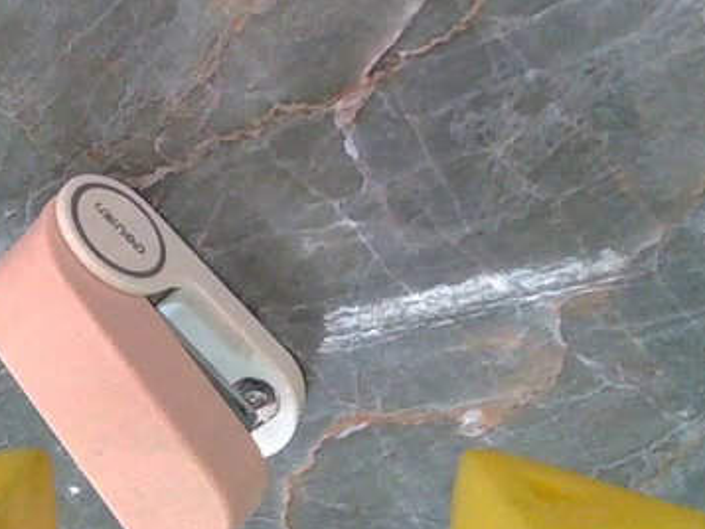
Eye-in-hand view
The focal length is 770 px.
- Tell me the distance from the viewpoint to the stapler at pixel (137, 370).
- Close to 0.12 m.
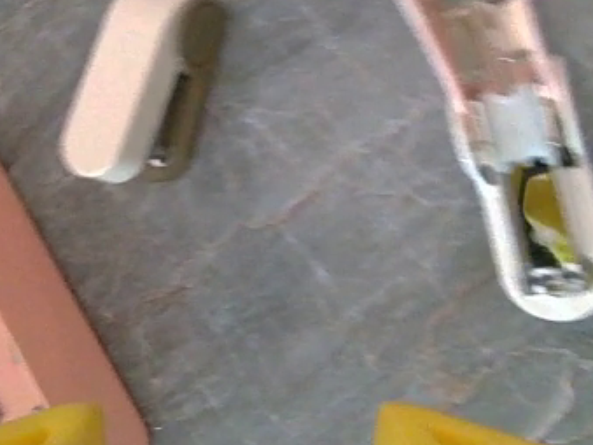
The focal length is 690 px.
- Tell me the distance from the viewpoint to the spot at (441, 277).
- Close to 0.20 m.
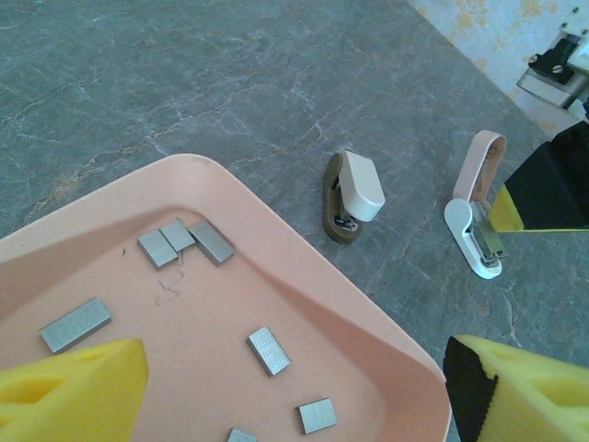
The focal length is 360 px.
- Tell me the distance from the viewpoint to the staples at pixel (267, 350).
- Close to 0.18 m.
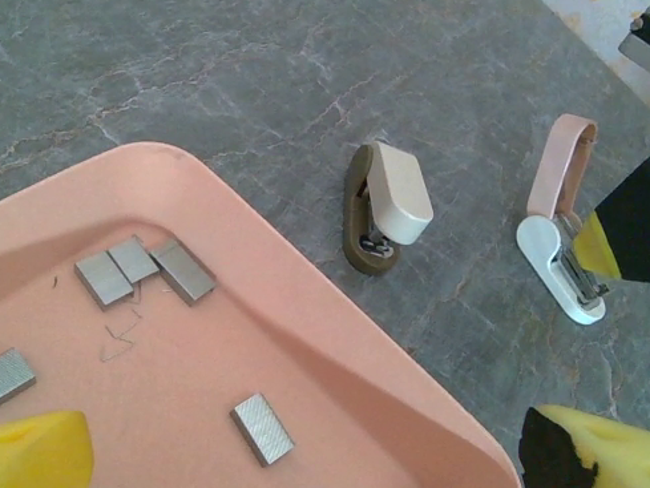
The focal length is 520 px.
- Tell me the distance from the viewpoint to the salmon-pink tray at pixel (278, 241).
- Close to 0.18 m.
